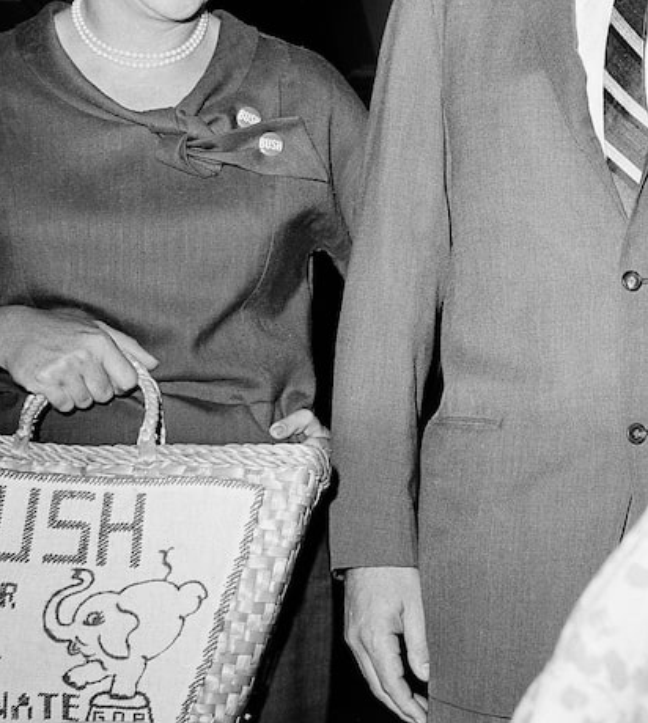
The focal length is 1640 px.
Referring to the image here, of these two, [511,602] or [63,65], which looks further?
[63,65]

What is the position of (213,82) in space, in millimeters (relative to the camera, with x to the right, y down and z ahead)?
(-140, -351, 2055)

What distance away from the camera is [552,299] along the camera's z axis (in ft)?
5.60

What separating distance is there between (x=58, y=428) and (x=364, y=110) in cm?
55

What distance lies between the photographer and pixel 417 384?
1.82 m

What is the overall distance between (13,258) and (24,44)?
0.96 ft

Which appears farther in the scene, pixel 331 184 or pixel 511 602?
pixel 331 184

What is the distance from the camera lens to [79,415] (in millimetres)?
1914

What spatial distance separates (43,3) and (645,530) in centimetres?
381

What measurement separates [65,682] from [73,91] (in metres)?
0.76

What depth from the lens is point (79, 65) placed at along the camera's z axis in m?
2.07

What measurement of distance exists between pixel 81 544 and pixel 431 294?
1.59 ft

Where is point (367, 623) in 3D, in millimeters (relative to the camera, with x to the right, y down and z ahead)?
(47, 280, 1785)

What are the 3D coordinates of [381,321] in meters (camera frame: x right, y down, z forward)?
(0.06, -0.04, 1.80)

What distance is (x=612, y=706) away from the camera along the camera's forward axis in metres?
0.71

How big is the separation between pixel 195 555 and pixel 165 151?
0.60 metres

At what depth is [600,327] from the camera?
169 centimetres

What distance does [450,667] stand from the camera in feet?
5.82

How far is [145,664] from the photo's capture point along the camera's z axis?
5.24ft

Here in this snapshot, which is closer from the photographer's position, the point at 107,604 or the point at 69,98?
the point at 107,604

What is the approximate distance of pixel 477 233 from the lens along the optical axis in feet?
5.82
